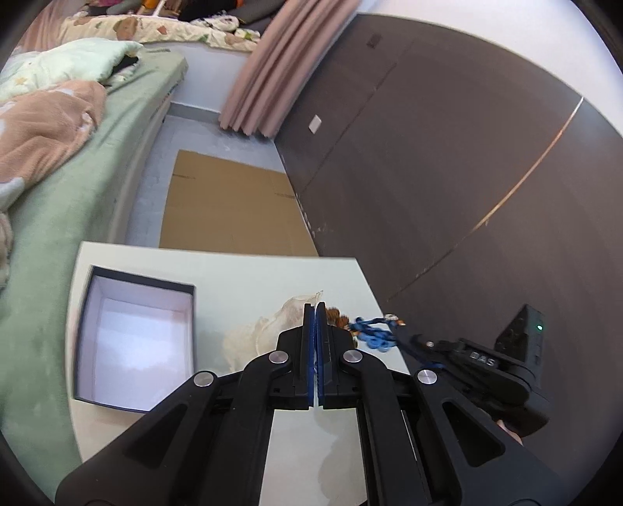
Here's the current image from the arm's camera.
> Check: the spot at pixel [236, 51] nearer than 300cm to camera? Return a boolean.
True
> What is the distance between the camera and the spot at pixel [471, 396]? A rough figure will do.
About 12cm.
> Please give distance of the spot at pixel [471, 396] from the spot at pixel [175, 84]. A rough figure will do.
About 150cm.
